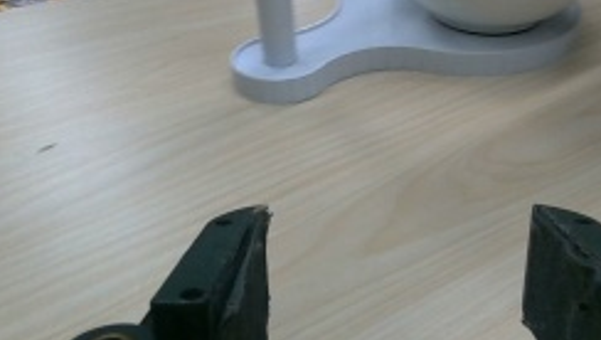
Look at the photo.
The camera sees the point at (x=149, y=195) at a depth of 25.1 cm.
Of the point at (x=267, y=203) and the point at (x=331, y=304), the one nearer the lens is the point at (x=331, y=304).
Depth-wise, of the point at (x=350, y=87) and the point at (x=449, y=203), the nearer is the point at (x=449, y=203).
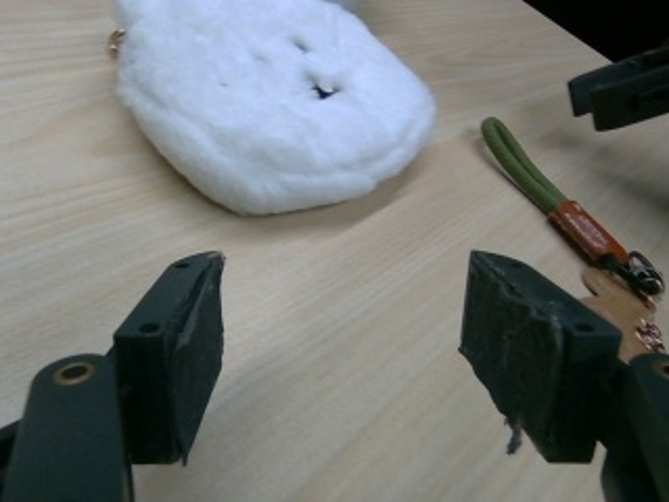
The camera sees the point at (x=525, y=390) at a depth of 7.7 cm.
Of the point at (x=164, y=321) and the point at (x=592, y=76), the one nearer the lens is the point at (x=164, y=321).
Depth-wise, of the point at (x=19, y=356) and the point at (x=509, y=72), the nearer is the point at (x=19, y=356).
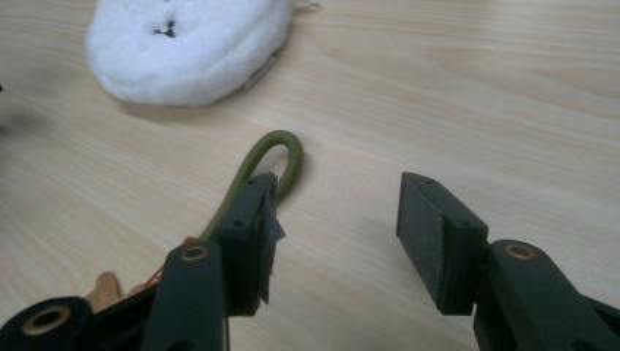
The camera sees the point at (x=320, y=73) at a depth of 17.1 cm.
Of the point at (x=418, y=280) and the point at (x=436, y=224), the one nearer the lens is the point at (x=436, y=224).
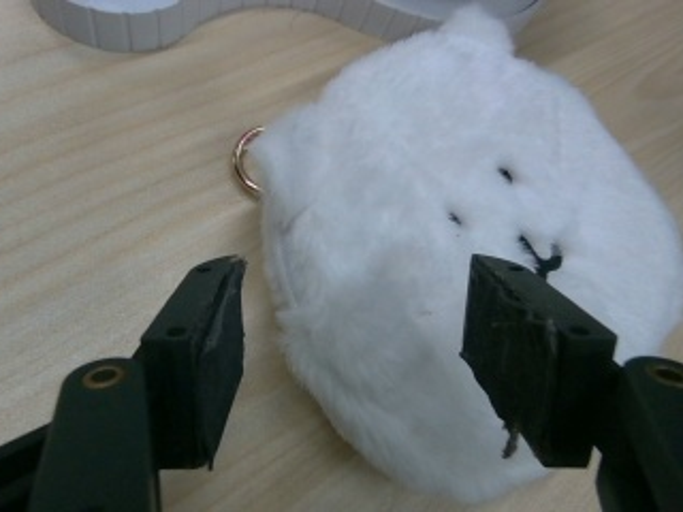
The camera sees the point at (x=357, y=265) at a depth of 11.6 cm.
